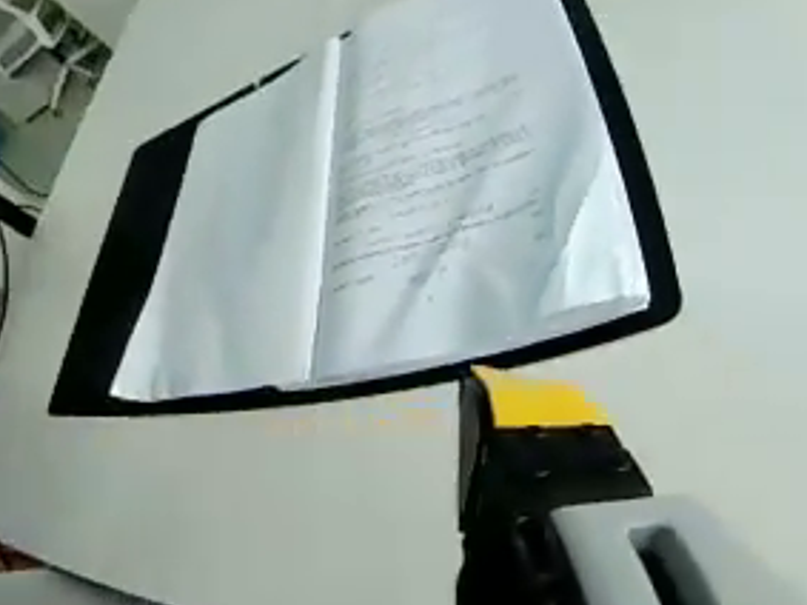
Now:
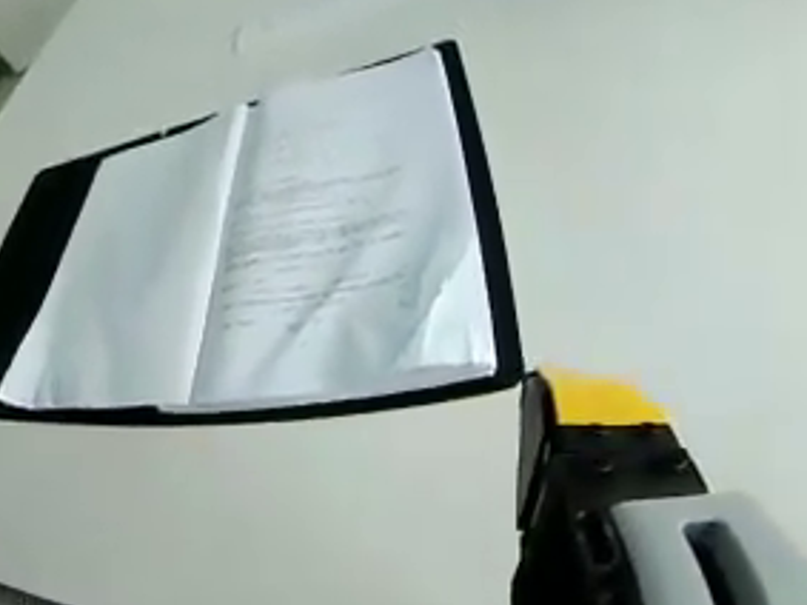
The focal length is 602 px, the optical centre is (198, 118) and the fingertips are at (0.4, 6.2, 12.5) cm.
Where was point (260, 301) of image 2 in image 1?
[378, 252]
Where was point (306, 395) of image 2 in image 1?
[440, 355]
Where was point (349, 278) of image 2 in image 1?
[473, 213]
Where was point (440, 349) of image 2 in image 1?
[585, 285]
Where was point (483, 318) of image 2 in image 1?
[629, 242]
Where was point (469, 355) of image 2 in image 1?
[618, 288]
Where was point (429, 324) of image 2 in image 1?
[570, 256]
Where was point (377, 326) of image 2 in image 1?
[512, 266]
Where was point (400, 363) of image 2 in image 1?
[542, 307]
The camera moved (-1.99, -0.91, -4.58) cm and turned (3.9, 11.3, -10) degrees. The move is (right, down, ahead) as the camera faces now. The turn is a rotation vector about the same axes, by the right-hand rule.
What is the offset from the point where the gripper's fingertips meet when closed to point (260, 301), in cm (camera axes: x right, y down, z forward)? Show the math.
In image 1: (378, 252)
Lens distortion: too large to triangulate
Depth by eye ≈ 38.2 cm
Right of the camera ≈ 4.1 cm
Down from the camera ≈ 12.0 cm
From the fingertips = (right, down, depth) - fingertips = (4.1, 12.0, 38.2) - (0.4, 6.2, 12.5) = (3.7, 5.8, 25.7) cm
Is that point where the fingertips would close? no
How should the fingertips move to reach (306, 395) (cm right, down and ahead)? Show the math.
In image 1: (440, 355)
Lens distortion: too large to triangulate
Depth by eye ≈ 31.2 cm
Right of the camera ≈ 6.1 cm
Down from the camera ≈ 15.7 cm
From the fingertips = (right, down, depth) - fingertips = (6.1, 15.7, 31.2) - (0.4, 6.2, 12.5) = (5.7, 9.5, 18.7) cm
Is that point where the fingertips would close? no
